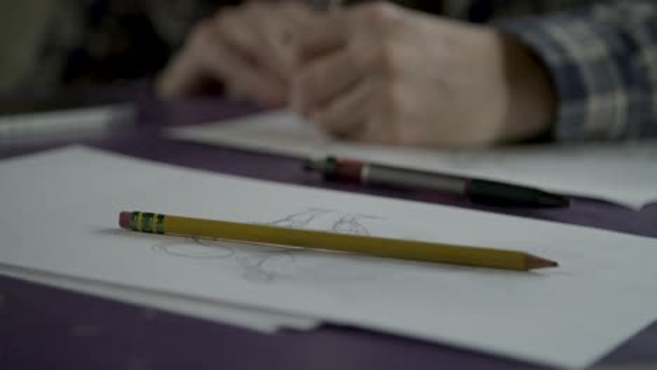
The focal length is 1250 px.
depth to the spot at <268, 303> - 47.8 cm.
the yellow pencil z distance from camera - 52.2 cm.
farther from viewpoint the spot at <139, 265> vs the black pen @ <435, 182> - The black pen @ <435, 182>.
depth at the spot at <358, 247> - 51.9 cm.
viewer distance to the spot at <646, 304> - 49.5 cm.
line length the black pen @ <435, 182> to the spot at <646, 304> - 16.2 cm.
